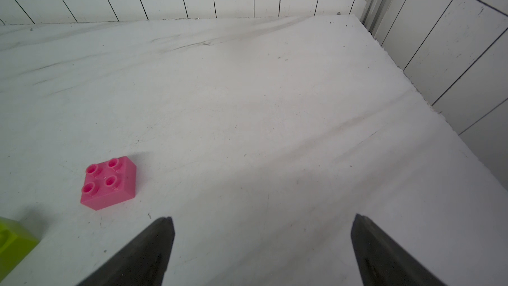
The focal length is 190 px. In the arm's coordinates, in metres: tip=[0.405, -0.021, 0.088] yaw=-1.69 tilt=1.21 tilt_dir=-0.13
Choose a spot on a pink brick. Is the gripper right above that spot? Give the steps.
Pink brick: pixel (109, 183)
Spot straight below the gripper: (260, 255)
Gap right in the picture ≈ -0.129 m
Gap up in the picture ≈ 0.043 m
Picture right, in the arm's axes = (cos(yaw), sin(yaw)) = (cos(-1.69), sin(-1.69)) = (-0.119, -0.993)
Picture up, in the arm's axes = (-sin(yaw), cos(yaw)) = (0.993, -0.119)
Move = gap right · picture right + gap up · picture up = -0.129 · (-0.119, -0.993) + 0.043 · (0.993, -0.119) = (0.058, 0.123) m
Target = tip + move = (0.405, -0.021) + (0.058, 0.123) = (0.463, 0.102) m
Distance to move = √(0.058² + 0.123²) = 0.136 m
Lined up (within 0.02 m)? 0.136 ≥ 0.02, so no
